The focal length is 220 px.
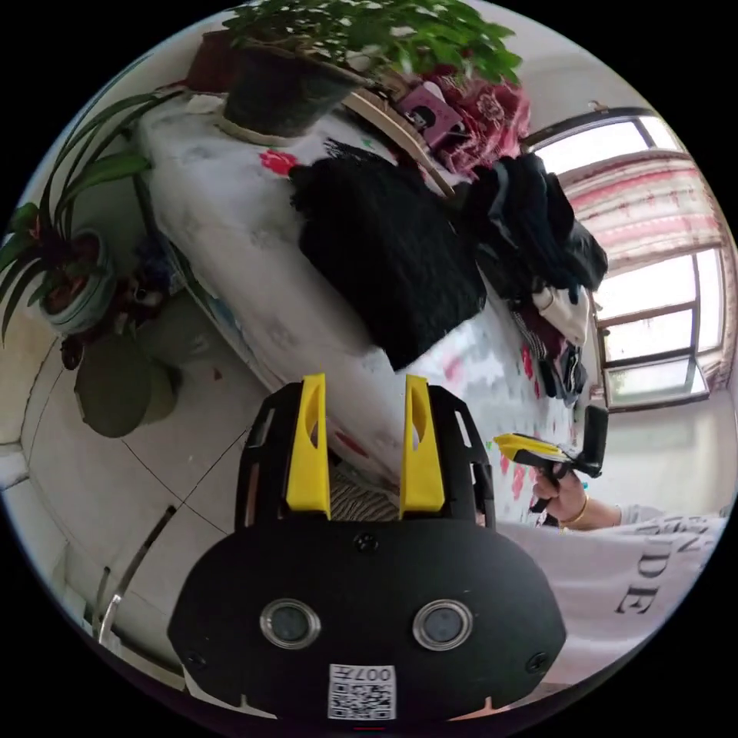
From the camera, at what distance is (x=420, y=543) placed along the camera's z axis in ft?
0.149

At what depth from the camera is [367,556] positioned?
0.141 ft

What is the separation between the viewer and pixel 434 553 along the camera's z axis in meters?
0.043

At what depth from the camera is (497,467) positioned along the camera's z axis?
1.352 ft

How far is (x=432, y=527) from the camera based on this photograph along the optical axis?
4.9 centimetres

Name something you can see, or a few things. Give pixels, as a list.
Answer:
- flower-print bed (254, 261)
- potted plant (307, 69)
- tiled floor (115, 492)
- black lace garment (392, 254)

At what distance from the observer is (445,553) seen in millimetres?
43

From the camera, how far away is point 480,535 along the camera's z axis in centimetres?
4.6
